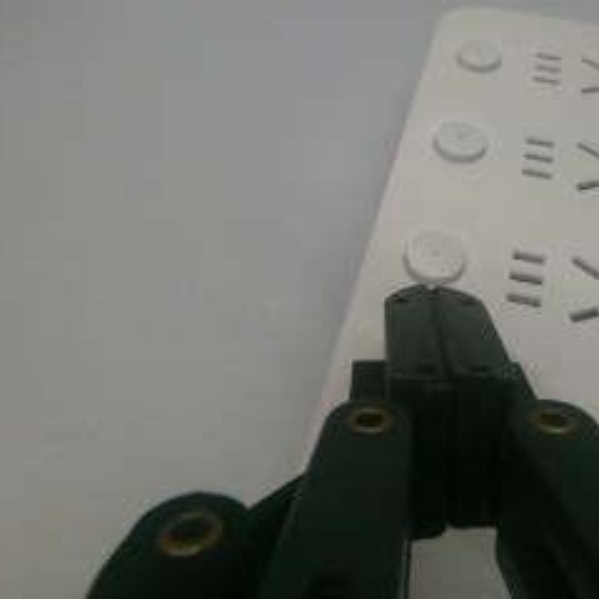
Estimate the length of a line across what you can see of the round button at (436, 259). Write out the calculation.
Actual span: about 1.5 cm
Opposite edges: (405, 259), (465, 259)
Span in pixels = 465 - 405 = 60 px
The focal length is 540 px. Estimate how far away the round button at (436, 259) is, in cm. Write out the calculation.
Distance = focal length * actual span / span in pixels = 540 * 1.5 / 60 = 13.5 cm
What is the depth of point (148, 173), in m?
0.191
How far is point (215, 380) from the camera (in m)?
0.149
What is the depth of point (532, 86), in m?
0.177
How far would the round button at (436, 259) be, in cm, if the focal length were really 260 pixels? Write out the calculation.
Distance = focal length * actual span / span in pixels = 260 * 1.5 / 60 = 6.5 cm
